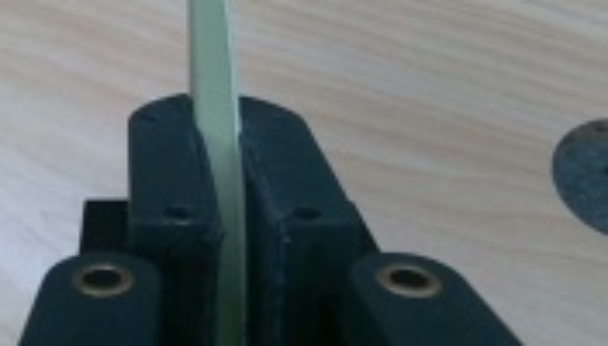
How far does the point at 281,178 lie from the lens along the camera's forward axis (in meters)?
0.090

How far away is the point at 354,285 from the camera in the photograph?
0.076m

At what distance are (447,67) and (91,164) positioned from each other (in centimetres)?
15.3

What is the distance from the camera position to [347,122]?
0.315 metres

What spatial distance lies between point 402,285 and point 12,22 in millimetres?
309

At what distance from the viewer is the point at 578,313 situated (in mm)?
284

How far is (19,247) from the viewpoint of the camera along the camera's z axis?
287mm

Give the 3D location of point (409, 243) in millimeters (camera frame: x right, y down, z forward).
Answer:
(37, 25, 293)

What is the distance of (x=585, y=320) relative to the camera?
0.283 m

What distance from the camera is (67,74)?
32.4 centimetres

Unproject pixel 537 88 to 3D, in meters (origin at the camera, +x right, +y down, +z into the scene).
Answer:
(0.090, -0.035, 0.324)

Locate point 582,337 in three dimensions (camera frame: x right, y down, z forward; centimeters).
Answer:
(9.0, 5.4, 28.0)

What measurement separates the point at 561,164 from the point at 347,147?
3.16 inches

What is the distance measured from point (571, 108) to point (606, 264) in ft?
0.207

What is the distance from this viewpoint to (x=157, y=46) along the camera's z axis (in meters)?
0.331

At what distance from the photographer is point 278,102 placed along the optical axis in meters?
0.319
